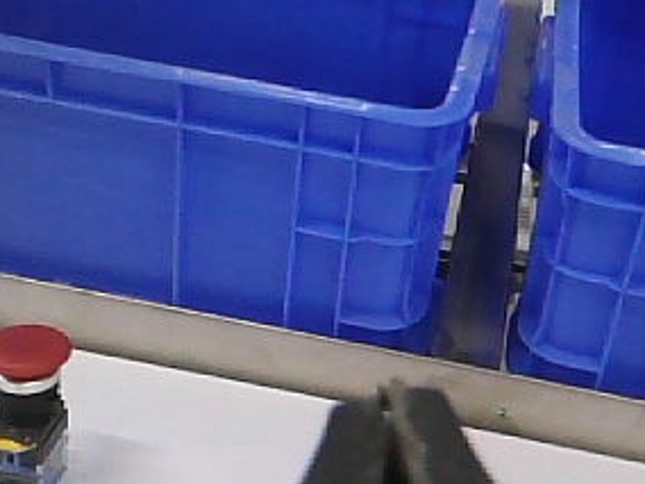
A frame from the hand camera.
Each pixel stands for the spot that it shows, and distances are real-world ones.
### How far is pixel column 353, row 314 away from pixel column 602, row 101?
323 millimeters

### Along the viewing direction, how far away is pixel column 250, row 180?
584 millimeters

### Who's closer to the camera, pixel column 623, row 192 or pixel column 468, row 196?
Pixel column 623, row 192

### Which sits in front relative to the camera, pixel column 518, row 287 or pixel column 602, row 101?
Pixel column 518, row 287

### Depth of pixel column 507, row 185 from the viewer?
769 millimeters

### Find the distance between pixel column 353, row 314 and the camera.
620 millimeters

